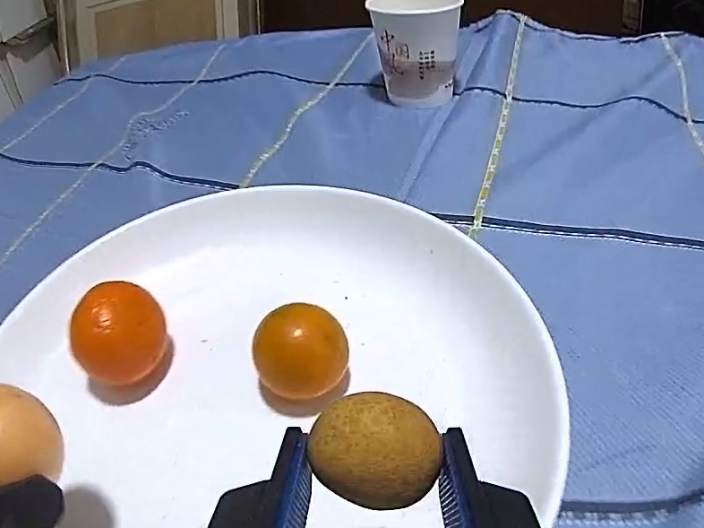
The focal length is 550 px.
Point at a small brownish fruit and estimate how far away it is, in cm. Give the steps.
Pixel: (374, 448)
Edge pixels: (314, 424), (437, 475)
Size in pixels = √((437 − 314)² + (475 − 424)²) = 133 px
True size ≈ 2.7 cm
Distance from the camera = focal length × true size / size in pixels = 550 × 2.7 / 133 = 11.2 cm
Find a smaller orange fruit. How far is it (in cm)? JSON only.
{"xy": [115, 327], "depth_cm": 20.9}
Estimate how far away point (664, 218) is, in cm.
29.3
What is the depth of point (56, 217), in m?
0.355
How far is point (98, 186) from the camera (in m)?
0.374
